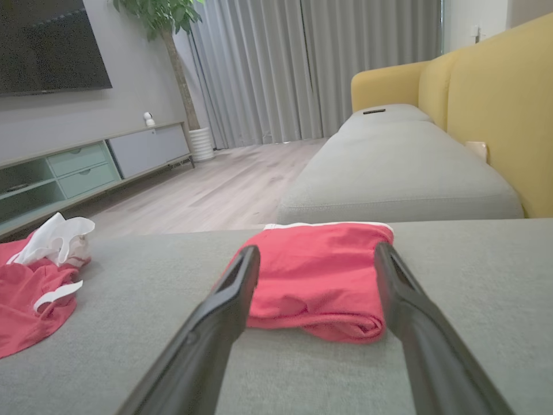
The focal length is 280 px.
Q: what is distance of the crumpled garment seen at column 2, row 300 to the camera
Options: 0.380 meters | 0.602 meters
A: 0.380 meters
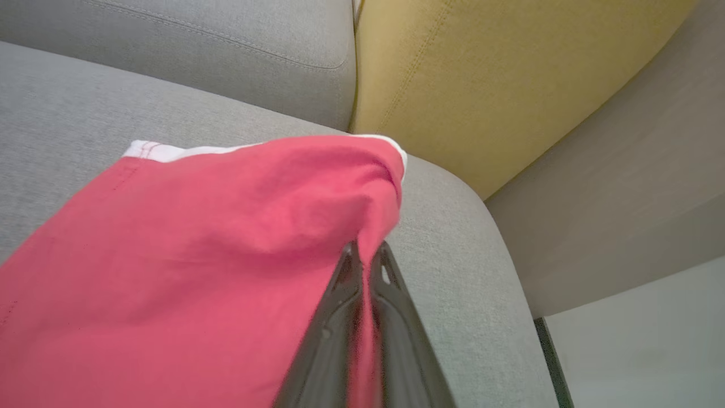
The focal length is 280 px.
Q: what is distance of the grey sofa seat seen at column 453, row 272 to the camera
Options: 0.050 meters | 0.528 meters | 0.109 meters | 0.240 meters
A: 0.240 meters
